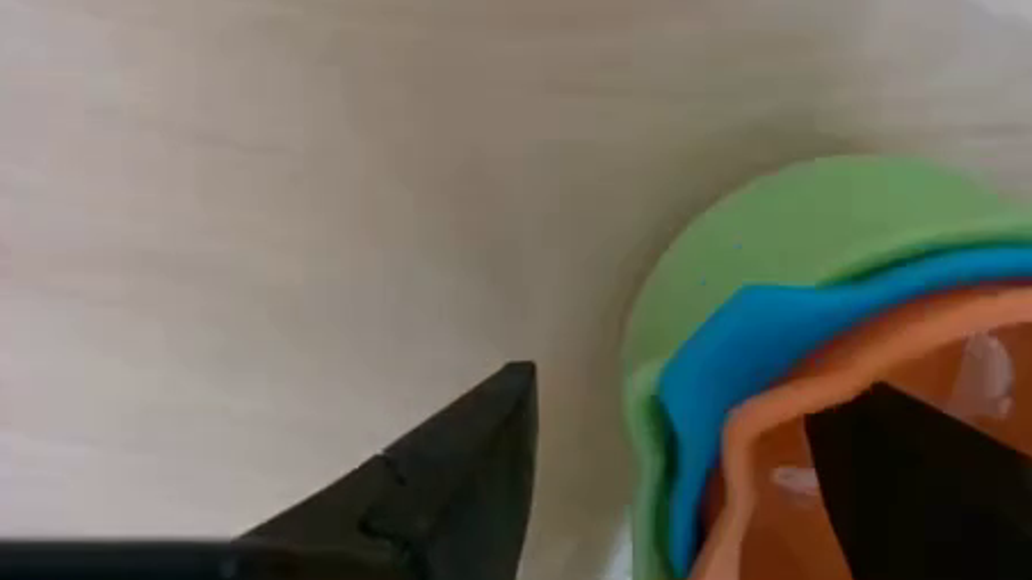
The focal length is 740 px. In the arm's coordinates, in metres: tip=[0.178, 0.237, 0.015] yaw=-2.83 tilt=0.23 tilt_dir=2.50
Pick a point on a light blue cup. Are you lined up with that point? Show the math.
Light blue cup: at (775, 323)
Spot straight below the gripper: (672, 389)
Error right in the image ≈ 0.004 m
Error up in the image ≈ 0.027 m
Image right, in the arm's axes = (cos(yaw), sin(yaw)) = (cos(-2.83), sin(-2.83)) = (-0.952, -0.307)
Image up, in the arm's axes = (-sin(yaw), cos(yaw)) = (0.307, -0.952)
Move = error right × image right + error up × image up = 0.004 × (-0.952, -0.307) + 0.027 × (0.307, -0.952) = (0.004, -0.027) m
Target = tip + move = (0.178, 0.237) + (0.004, -0.027) = (0.182, 0.210) m
Length of the move = √(0.004² + (-0.027)²) = 0.027 m
Lined up (within 0.02 m)? 0.027 ≥ 0.02, so no
